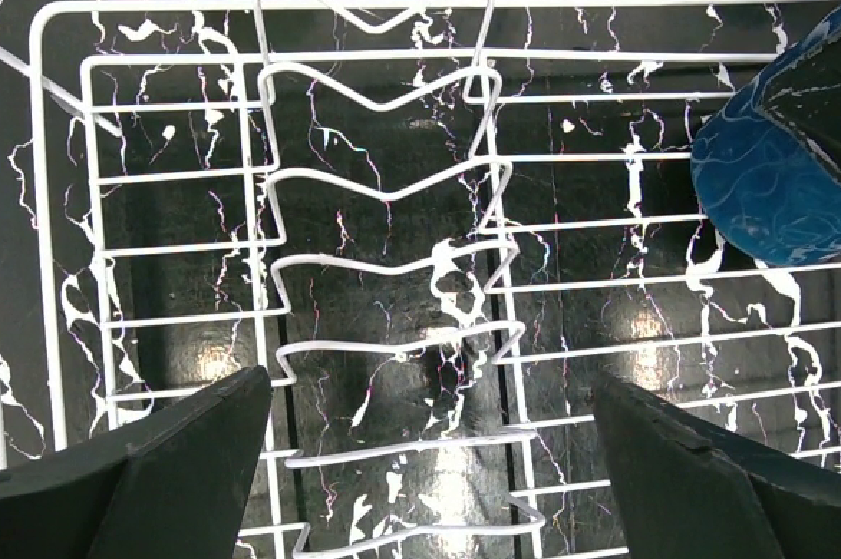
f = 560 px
> what's the forward distance to the dish rack located at (477, 80) from the fingertips along the tool axis
18.1 cm
> Is the dish rack located at (477, 80) on the gripper's line, within 0.9 cm?
no
> Along the gripper's forward direction, how far do the fingertips have left to the glossy dark blue tumbler located at (797, 159)?
10.4 cm
> is the glossy dark blue tumbler located at (797, 159) on the gripper's right side
yes
